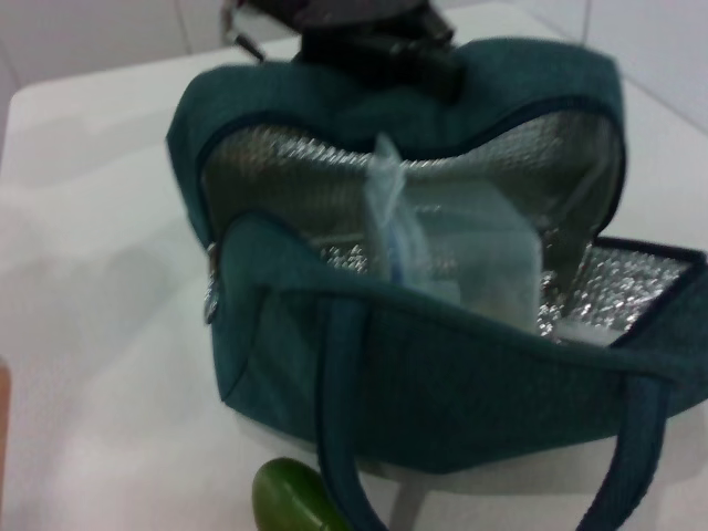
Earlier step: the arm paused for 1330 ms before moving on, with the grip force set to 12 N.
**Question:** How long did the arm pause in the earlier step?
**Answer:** The arm paused for 1330 ms.

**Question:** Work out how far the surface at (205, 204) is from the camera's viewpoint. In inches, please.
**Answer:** Close to 12.4 inches.

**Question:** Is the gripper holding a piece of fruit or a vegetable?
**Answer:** No, it isn't

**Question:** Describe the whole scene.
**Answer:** An open dark teal insulated bag with a silver lining sits on a white surface, with a translucent plastic container inside it. A smooth green item that looks like a fruit or vegetable lies in front of the bag. A dark mechanical part shows at the top of the view.

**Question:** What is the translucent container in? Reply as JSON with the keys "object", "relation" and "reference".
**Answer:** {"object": "translucent container", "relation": "in", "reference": "open teal insulated bag"}

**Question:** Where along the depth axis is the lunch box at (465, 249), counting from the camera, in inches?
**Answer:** About 11.6 inches.

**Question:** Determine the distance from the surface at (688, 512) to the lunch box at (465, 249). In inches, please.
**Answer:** They're about 7.2 inches apart.

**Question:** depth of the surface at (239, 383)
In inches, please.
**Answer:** Around 13.5 inches.

